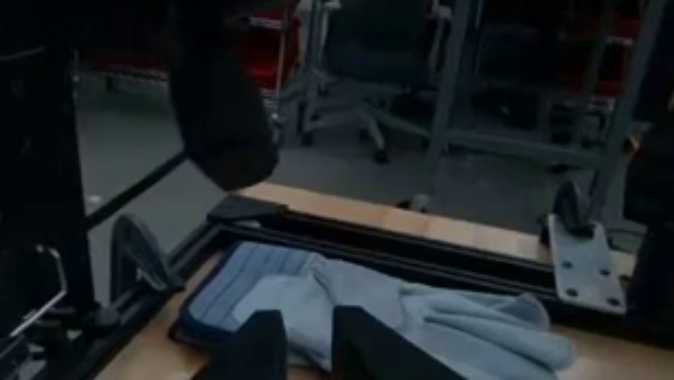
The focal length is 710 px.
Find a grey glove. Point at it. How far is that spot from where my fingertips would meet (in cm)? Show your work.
Where the fingertips would meet: at (308, 344), depth: about 11.0 cm
Grey glove: at (484, 332), depth: about 47.7 cm
Forward = object depth - fingertip depth = 47.7 - 11.0 = 36.7 cm
Right of the fingertips: about 15.2 cm
Down from the fingertips: about 5.7 cm
Total distance = sqrt(forward^2 + right^2 + down^2) = sqrt(36.7^2 + 15.2^2 + 5.7^2) = 40.1 cm
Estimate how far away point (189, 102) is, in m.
0.253
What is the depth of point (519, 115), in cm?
304.9
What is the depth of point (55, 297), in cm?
41.5
